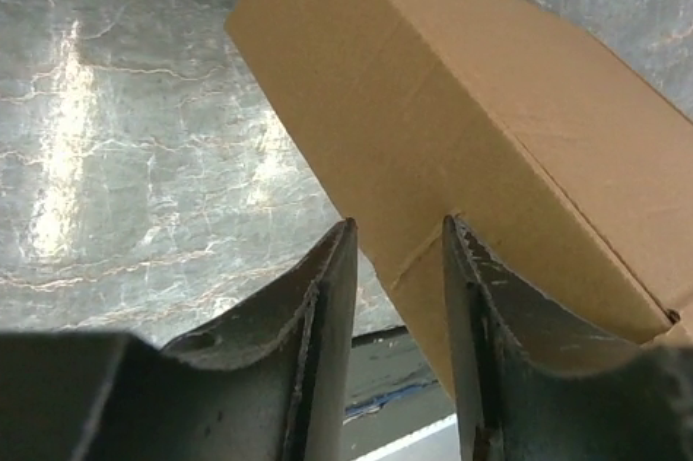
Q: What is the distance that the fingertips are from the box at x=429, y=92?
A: 3.8 centimeters
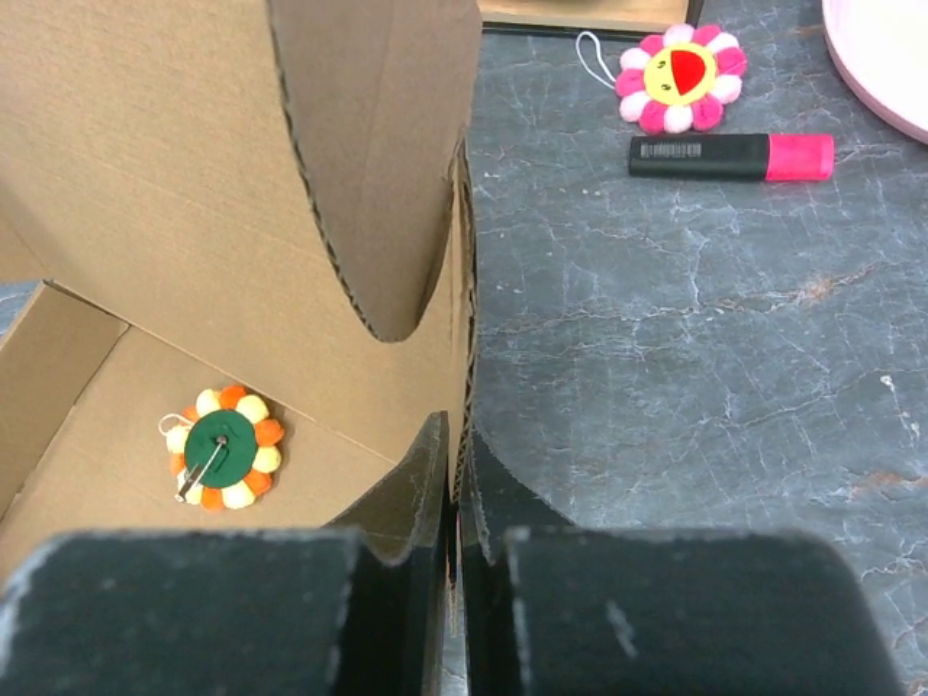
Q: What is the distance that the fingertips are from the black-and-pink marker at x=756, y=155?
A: 25.8 centimeters
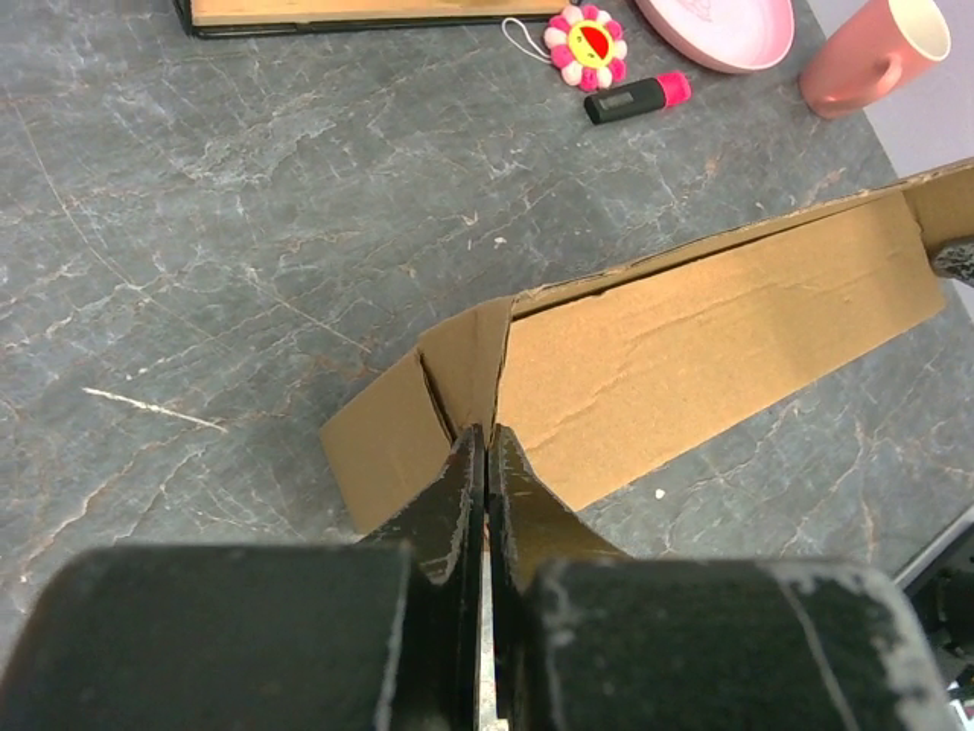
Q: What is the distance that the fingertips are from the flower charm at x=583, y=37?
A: 42.7 centimeters
